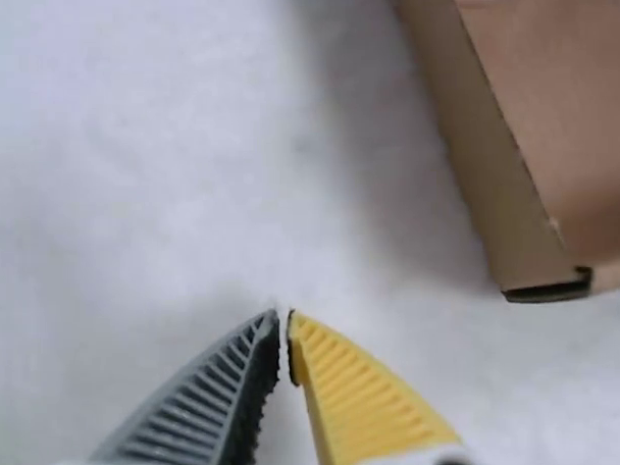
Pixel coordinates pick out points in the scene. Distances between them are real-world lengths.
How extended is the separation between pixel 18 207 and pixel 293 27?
0.124 m

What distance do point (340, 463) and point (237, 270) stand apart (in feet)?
0.309

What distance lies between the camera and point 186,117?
17.4cm

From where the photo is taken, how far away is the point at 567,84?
0.158 m

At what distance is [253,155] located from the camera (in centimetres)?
17.0

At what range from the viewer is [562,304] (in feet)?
0.494

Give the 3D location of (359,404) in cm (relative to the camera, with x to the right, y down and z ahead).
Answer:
(1.0, 3.5, 9.3)

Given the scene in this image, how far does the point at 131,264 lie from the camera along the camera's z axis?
16.8 centimetres

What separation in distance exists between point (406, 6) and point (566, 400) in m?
0.137

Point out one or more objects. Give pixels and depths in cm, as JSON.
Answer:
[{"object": "box", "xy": [512, 172], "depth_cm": 10.6}]

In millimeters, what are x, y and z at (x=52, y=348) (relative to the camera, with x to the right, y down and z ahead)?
(-93, 42, 166)

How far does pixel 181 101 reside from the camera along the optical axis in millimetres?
175

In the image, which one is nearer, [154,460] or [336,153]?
[154,460]

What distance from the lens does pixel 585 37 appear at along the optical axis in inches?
6.24

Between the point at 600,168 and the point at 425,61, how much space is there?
2.65 inches

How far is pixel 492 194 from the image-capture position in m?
0.127

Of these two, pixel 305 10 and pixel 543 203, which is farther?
pixel 305 10
